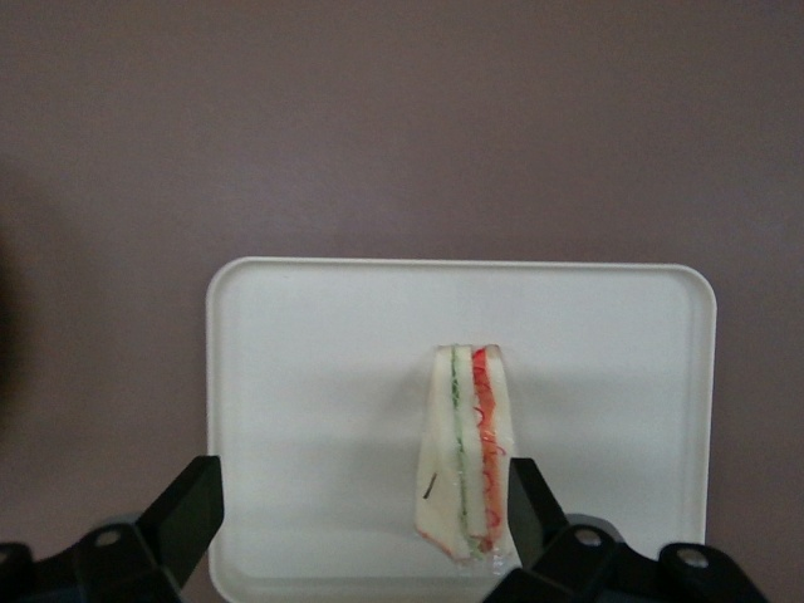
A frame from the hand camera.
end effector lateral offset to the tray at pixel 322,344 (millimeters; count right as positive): -48
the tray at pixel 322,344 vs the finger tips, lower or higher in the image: higher
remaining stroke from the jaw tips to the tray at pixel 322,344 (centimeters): 20.1
